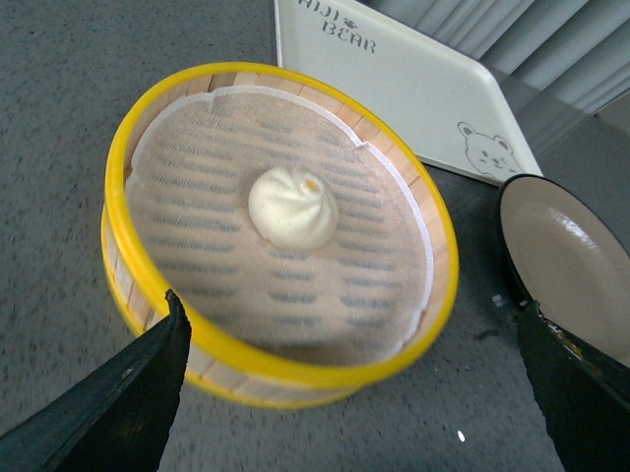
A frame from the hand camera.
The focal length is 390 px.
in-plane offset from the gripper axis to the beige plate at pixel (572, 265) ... 27.0 cm to the right, 16.3 cm down.
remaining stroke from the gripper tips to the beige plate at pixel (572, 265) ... 27.3 cm.
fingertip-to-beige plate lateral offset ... 27.0 cm to the right.
